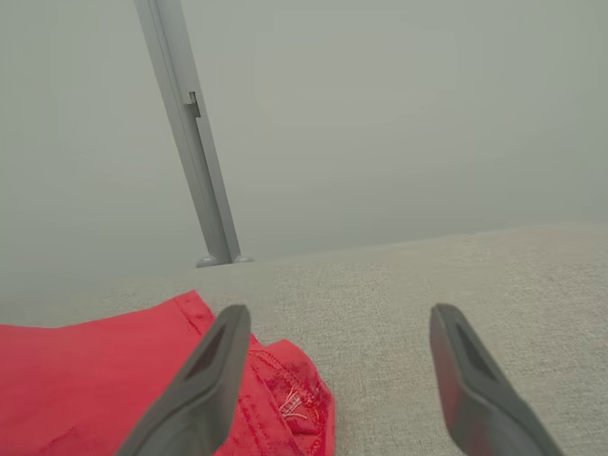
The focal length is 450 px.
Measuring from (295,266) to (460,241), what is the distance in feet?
0.53

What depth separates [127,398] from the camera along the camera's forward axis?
233 mm

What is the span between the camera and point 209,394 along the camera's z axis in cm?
7.7

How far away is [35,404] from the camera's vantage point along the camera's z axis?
8.89 inches

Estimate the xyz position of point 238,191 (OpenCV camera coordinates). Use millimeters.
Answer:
(-101, -55, 715)

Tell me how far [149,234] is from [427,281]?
21.47 inches

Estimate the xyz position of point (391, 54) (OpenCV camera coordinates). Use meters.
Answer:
(0.121, -0.236, 0.631)

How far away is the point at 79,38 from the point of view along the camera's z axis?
0.65 m

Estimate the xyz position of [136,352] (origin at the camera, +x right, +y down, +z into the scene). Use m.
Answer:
(-0.105, 0.079, 0.279)

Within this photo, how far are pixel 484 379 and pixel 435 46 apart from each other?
2.063ft

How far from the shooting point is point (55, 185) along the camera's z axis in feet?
2.39

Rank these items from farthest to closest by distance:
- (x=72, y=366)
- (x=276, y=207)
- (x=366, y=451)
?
(x=276, y=207) > (x=72, y=366) > (x=366, y=451)

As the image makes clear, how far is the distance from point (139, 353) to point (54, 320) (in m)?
0.14

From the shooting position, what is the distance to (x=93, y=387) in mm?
240

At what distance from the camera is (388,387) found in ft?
0.78

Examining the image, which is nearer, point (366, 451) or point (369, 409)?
point (366, 451)

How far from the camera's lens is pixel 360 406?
227 mm

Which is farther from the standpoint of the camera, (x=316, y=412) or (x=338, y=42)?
(x=338, y=42)

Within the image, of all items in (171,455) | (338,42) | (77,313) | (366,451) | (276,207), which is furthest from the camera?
(276,207)

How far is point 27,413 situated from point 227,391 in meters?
0.20

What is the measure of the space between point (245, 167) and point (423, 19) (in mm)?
323

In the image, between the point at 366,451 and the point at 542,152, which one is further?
the point at 542,152

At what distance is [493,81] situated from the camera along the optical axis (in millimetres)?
635
